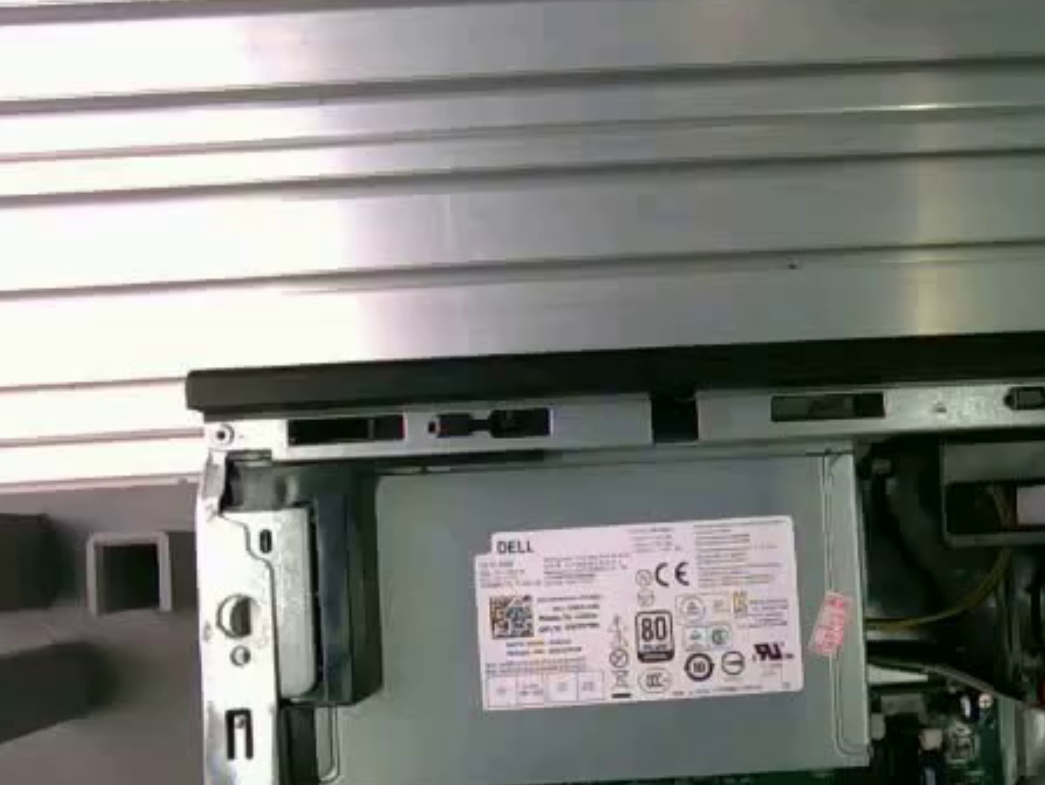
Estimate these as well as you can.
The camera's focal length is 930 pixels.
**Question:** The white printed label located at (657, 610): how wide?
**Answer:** Probably around 4.2 centimetres.

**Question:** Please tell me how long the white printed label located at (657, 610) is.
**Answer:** 7.7 centimetres or so.

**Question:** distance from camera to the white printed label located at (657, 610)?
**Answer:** I'd estimate 22.4 centimetres.

